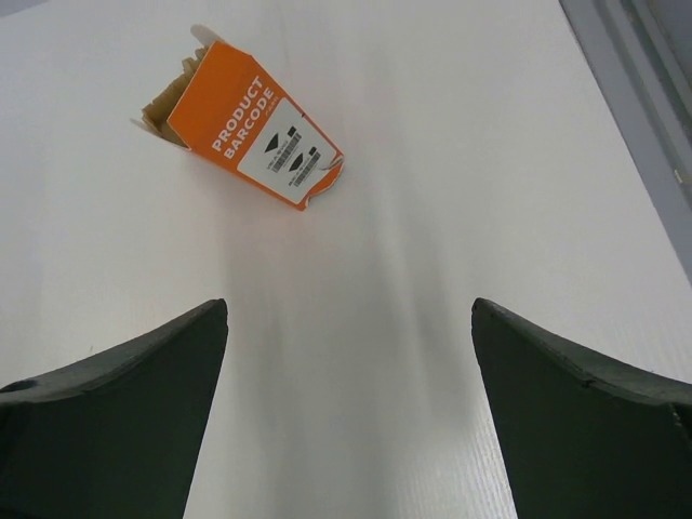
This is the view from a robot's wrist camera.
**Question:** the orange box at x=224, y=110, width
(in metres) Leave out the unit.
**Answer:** 0.050

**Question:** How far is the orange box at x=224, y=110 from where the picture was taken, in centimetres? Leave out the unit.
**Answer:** 19.6

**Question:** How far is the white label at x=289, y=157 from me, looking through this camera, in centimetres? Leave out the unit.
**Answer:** 25.5

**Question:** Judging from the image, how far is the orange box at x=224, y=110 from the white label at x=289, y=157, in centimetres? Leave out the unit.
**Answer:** 6.4

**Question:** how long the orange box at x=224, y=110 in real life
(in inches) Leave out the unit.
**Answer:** 4.7

